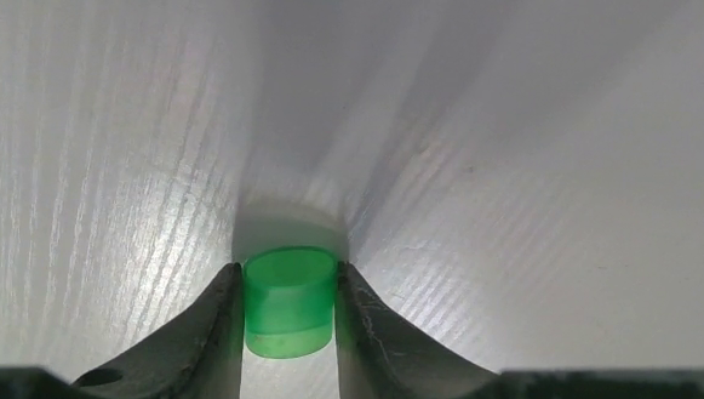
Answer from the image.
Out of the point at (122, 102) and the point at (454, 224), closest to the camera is the point at (122, 102).
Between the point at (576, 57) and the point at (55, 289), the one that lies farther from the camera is the point at (55, 289).
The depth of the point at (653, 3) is 10.8 centimeters.
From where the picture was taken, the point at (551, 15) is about 10.8 centimeters away.
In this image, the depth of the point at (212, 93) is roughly 11.4 centimeters.
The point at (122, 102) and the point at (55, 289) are 7.6 centimeters apart.
